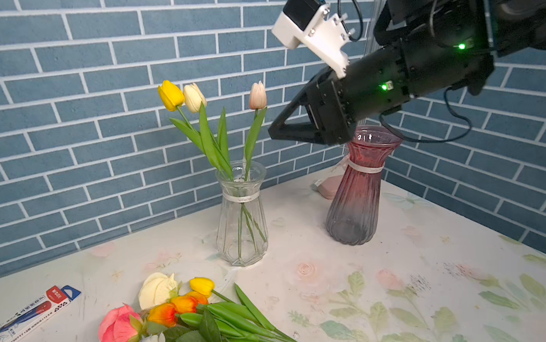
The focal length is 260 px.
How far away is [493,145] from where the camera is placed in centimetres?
69.0

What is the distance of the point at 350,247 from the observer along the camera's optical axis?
58.0cm

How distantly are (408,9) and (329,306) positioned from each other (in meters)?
0.39

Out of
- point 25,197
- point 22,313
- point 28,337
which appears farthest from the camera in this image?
point 25,197

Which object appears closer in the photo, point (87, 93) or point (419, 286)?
point (87, 93)

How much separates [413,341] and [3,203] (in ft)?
2.47

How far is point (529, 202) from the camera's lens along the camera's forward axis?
65.3 centimetres

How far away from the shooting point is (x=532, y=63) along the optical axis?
0.63 metres

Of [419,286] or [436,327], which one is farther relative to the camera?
[419,286]

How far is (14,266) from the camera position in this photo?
455mm

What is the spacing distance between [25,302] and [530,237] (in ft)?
3.45

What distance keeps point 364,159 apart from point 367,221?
0.439ft

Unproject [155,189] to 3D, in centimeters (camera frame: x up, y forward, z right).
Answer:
(-4.2, 60.6, -29.3)

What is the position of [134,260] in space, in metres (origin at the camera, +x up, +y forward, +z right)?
(-0.177, 0.497, -0.296)

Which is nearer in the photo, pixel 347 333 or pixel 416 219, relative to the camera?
pixel 347 333

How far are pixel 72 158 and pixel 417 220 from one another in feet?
2.58

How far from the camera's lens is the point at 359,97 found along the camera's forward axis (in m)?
0.29

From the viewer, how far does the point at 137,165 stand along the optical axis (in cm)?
56.0

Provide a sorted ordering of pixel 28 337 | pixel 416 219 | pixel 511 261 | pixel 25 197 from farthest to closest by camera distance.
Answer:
pixel 416 219 > pixel 511 261 > pixel 25 197 > pixel 28 337

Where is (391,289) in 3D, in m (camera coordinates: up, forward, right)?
(-0.204, 0.490, 0.212)

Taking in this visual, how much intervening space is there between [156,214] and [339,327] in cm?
48.2

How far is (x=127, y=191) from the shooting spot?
0.56 meters

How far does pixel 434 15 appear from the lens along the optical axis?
0.875 feet
